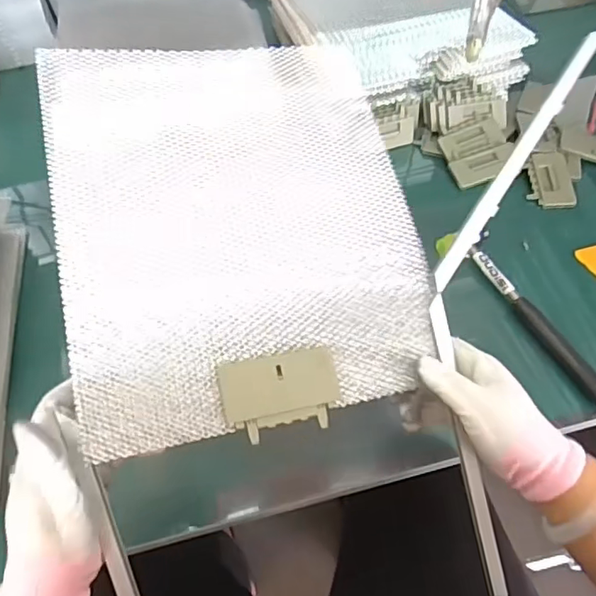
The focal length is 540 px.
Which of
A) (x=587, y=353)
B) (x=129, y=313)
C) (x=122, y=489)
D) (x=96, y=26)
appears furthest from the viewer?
(x=587, y=353)

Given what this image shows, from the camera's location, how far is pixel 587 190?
2.697ft

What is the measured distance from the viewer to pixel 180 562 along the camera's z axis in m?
0.69

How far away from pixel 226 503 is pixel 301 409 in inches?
15.45

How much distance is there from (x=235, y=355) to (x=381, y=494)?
1.264 ft

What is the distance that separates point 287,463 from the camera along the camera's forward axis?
0.73m

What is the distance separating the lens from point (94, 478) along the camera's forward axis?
0.37 m

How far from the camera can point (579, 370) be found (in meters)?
0.54

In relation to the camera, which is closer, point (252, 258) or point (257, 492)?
point (252, 258)

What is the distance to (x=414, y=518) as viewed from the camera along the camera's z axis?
2.170ft

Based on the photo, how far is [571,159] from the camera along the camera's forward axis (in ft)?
2.37

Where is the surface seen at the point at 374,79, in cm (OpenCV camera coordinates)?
(10.2, -29.4, 72.5)

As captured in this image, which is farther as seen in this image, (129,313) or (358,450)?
(358,450)

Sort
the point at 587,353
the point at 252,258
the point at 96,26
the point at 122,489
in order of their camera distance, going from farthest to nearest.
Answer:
the point at 587,353
the point at 96,26
the point at 122,489
the point at 252,258

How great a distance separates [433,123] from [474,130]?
5.6cm

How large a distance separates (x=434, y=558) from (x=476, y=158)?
0.50 metres

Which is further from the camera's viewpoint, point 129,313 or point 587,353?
point 587,353

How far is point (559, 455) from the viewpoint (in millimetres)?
388

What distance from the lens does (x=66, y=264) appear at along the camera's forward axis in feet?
1.24

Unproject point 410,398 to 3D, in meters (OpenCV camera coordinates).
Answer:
(0.093, 0.083, 0.447)

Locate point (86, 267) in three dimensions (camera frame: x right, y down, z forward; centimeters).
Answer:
(-15.0, -2.1, 38.3)

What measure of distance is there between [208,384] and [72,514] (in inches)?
4.51

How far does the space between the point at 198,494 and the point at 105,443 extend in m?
0.39
